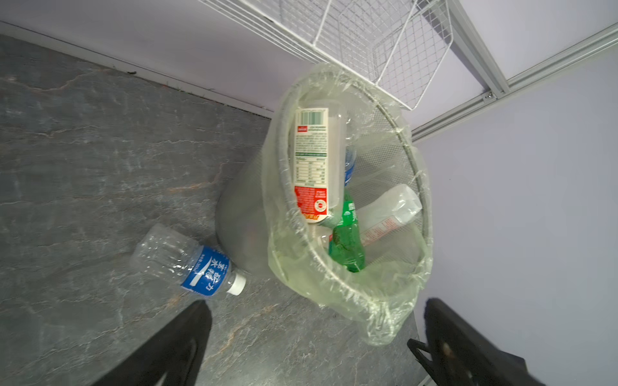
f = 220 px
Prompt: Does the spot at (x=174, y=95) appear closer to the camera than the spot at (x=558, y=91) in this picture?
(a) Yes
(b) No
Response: a

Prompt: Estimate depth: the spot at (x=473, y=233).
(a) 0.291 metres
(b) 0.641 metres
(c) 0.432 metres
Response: b

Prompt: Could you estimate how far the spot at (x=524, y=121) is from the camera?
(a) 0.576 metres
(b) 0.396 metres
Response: a

